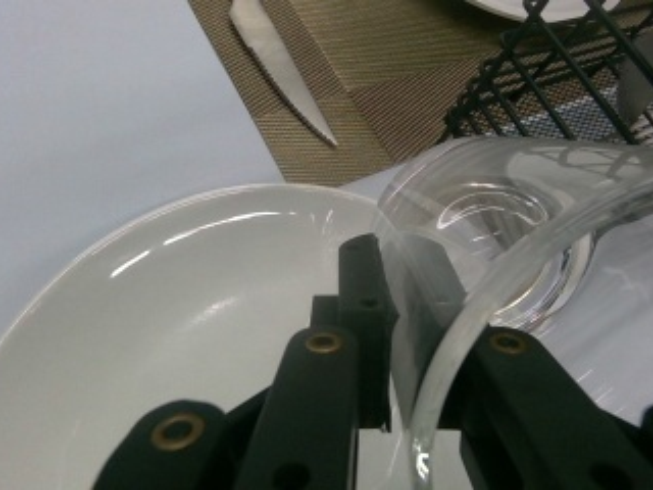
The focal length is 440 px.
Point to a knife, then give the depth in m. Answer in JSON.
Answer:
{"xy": [280, 62], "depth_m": 0.234}

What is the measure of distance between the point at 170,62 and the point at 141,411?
165 mm

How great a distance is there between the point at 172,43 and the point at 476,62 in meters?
0.177

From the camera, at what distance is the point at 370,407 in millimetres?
79

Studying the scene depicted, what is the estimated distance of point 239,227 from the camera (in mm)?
180

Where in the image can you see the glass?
(525, 235)

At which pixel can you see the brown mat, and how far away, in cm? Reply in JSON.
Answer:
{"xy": [372, 82], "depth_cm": 24.5}

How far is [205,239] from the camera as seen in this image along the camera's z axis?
17.6 centimetres

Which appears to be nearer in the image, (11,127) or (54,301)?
(54,301)

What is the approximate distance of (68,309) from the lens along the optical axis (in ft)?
0.500

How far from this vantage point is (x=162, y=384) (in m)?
0.165

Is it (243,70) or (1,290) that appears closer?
(1,290)

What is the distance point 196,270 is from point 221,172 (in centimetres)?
5.3

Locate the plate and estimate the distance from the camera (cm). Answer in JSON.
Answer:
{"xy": [166, 307], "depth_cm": 17.2}

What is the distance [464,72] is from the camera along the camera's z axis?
264 mm

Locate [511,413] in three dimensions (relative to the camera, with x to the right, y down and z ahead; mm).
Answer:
(25, 22, 57)

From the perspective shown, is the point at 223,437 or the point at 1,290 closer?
the point at 223,437

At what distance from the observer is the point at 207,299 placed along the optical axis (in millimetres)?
178

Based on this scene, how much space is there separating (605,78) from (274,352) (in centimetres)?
27.9

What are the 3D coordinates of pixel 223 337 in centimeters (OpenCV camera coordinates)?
(-4.0, 3.6, 17.5)

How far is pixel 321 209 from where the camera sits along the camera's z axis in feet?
0.605
